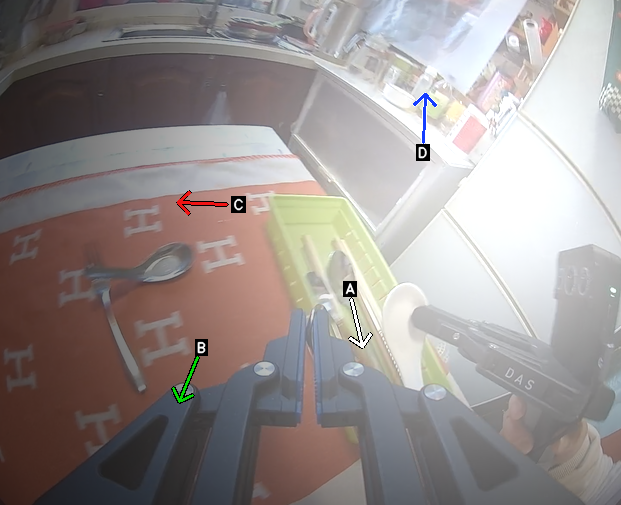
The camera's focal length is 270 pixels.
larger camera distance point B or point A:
point A
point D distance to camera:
29.2in
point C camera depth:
12.3in
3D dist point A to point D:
34.3in
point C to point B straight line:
11.9in
